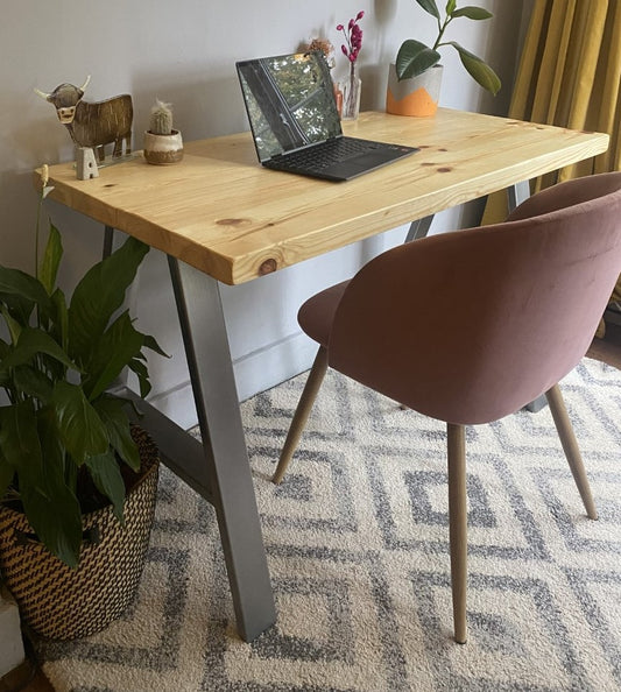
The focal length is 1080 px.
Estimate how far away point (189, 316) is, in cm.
187.3
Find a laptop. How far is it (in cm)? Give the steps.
Pixel: (305, 119)
Opposite edges: (238, 63), (364, 173)
Size in the image = sqrt((364 - 238)**2 + (173 - 63)**2) = 167 px
Physical size ~ 33.9 cm
Depth = focal length * physical size / size in the image = 1080 * 33.9 / 167 = 219.2 cm
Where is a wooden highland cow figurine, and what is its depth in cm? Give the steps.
Pixel: (93, 118)
Opposite edges: (35, 89), (131, 139)
Size in the image = sqrt((131 - 35)**2 + (139 - 89)**2) = 108 px
Physical size ~ 20.2 cm
Depth = focal length * physical size / size in the image = 1080 * 20.2 / 108 = 202.0 cm
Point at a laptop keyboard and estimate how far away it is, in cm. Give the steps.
Pixel: (324, 154)
Opposite edges: (267, 166), (375, 143)
Size in the image = sqrt((375 - 267)**2 + (166 - 143)**2) = 110 px
Physical size ~ 22.4 cm
Depth = focal length * physical size / size in the image = 1080 * 22.4 / 110 = 219.9 cm
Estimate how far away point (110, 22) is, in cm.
210.9
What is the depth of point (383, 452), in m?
2.609
